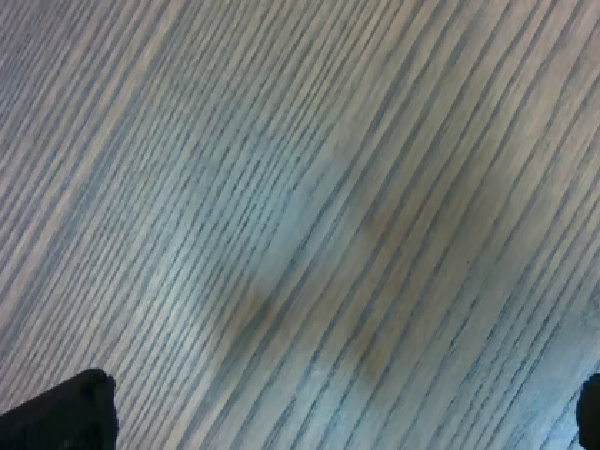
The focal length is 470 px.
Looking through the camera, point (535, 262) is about 18 cm away.
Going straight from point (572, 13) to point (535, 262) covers 11 cm.
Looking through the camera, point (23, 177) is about 21 cm away.
